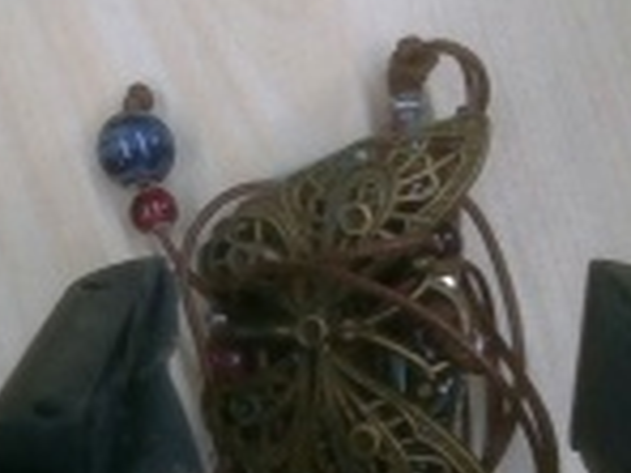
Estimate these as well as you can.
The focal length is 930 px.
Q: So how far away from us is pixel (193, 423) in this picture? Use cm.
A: Roughly 12.0 centimeters.
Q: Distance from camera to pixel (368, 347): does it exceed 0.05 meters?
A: Yes.
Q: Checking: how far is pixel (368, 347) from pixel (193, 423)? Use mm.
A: Roughly 28 millimeters.
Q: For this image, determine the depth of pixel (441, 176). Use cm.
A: Roughly 10.6 centimeters.
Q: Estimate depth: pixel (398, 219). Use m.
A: Roughly 0.105 meters.
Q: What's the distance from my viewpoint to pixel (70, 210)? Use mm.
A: Roughly 122 millimeters.
